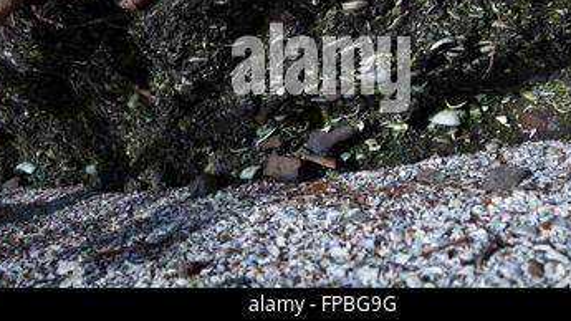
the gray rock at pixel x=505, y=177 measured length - 0.059m
